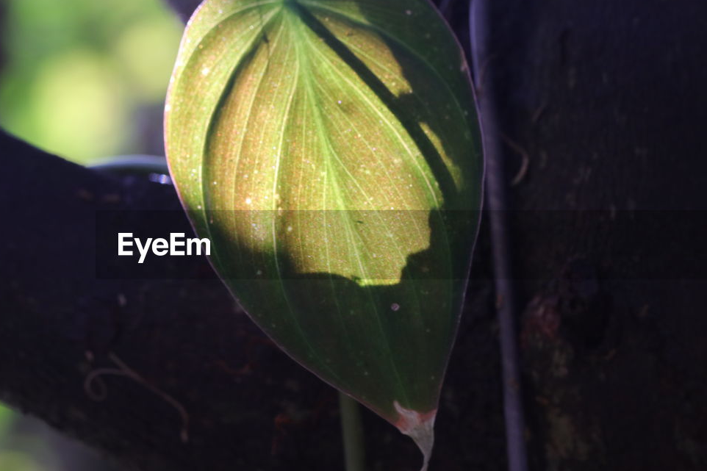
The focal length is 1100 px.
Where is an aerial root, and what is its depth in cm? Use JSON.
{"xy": [133, 377], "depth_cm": 23.9}
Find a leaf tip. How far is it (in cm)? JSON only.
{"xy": [422, 441], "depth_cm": 18.1}
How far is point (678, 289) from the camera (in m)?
0.217
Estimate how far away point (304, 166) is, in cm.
19.5
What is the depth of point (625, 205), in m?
0.225
